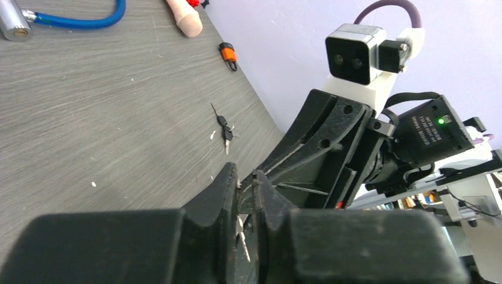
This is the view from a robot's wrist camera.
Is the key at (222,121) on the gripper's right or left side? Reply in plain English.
In this image, the key at (222,121) sits on the gripper's left.
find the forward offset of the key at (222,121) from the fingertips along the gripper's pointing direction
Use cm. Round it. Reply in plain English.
Measured along the approach axis, the fingertips are short of the key at (222,121) by 28 centimetres.
